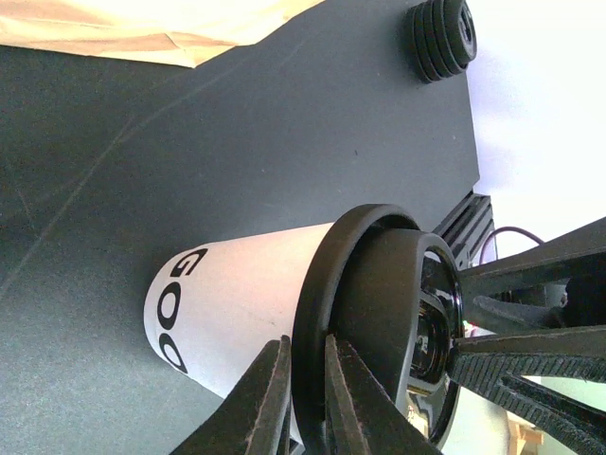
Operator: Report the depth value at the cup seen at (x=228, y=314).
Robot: About 4.8 inches
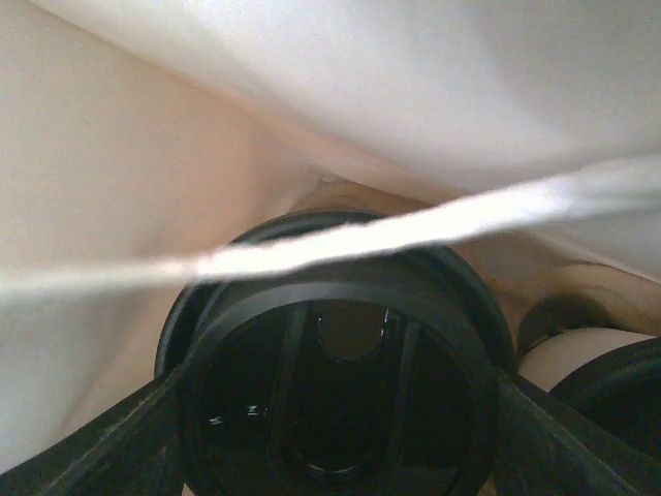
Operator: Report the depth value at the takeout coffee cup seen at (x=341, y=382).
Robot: About 3.6 inches
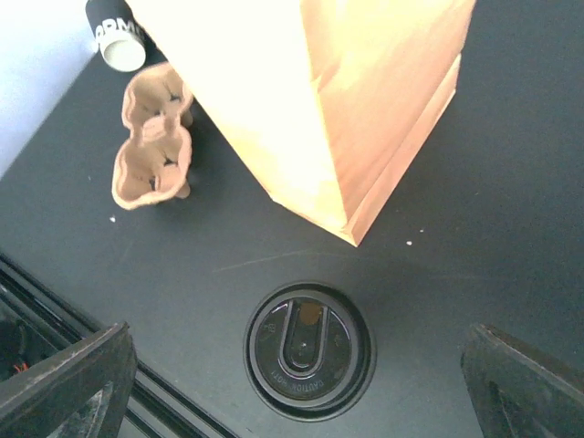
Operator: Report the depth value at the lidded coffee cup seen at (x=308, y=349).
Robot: About 8.7 inches
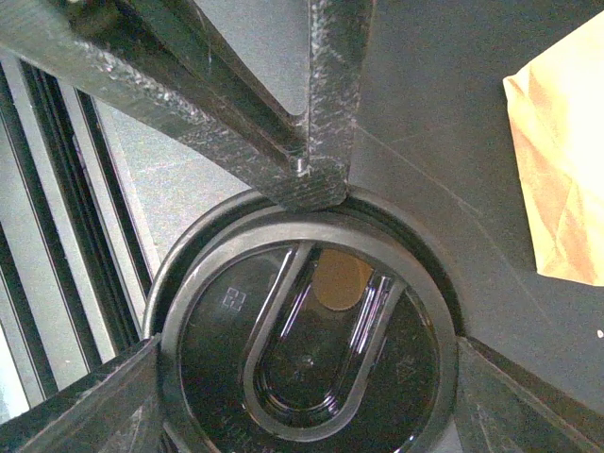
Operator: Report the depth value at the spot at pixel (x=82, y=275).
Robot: About 8.2 inches
